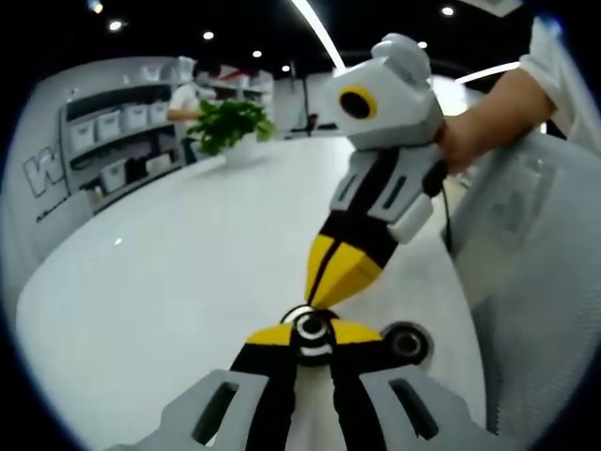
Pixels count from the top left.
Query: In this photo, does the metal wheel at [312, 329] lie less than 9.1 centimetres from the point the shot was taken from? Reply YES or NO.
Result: NO
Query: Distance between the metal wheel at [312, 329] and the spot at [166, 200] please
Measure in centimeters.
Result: 56.6 centimetres or so.
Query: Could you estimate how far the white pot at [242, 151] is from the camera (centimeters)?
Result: That's 71.2 centimetres.
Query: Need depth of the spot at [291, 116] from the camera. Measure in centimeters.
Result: Close to 438.0 centimetres.
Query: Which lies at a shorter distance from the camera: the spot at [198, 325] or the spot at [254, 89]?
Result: The spot at [198, 325], by the look of it.
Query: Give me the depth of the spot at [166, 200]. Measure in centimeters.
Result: Estimated at 47.5 centimetres.
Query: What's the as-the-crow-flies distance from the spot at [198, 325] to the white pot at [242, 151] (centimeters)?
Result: Approximately 70.8 centimetres.
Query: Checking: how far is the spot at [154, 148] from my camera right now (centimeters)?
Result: It's about 192.0 centimetres away.
